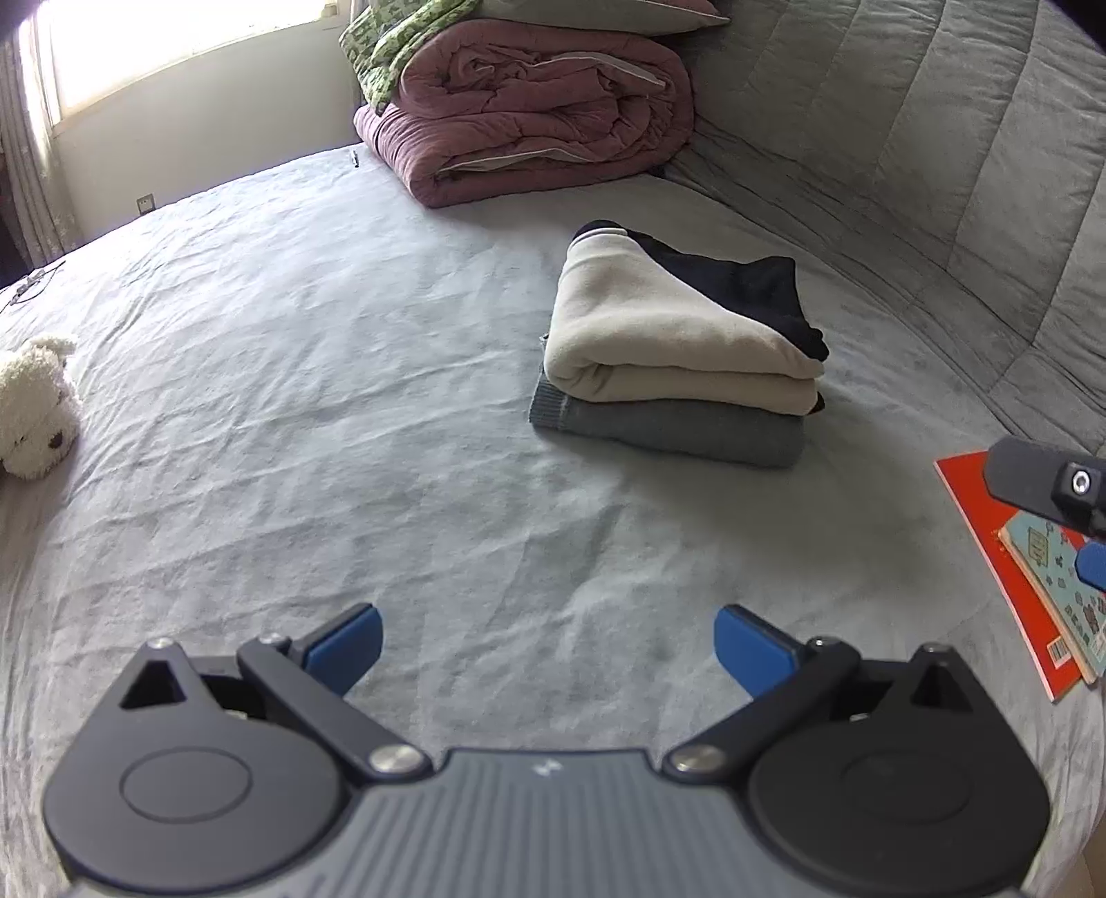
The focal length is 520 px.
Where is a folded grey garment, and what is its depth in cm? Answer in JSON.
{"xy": [678, 427], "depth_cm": 35.3}
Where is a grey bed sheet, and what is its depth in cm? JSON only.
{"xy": [311, 427], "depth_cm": 38.2}
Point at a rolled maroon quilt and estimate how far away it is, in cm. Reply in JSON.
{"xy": [545, 110], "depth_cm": 67.0}
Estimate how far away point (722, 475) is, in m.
0.355
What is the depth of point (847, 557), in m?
0.307
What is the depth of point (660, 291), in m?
0.361
